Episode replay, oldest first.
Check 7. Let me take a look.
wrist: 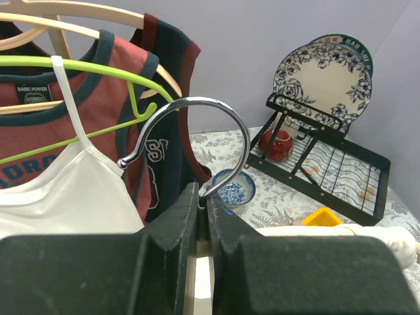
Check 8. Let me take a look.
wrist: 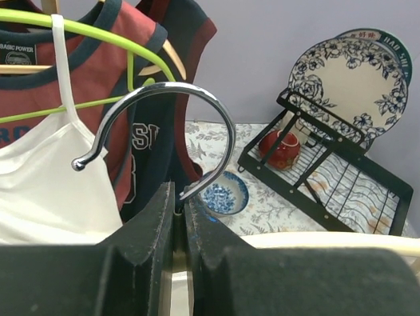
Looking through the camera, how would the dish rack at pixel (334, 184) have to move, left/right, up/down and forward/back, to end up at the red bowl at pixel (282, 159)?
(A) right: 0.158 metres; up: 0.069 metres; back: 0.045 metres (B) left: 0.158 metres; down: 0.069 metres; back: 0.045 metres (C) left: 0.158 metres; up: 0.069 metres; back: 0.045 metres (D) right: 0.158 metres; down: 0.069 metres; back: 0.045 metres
C
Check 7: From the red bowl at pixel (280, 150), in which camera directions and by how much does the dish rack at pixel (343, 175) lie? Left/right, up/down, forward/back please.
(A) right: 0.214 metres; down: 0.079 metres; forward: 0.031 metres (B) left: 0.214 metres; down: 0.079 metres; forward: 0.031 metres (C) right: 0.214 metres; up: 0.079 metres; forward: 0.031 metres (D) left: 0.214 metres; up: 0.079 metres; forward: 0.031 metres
A
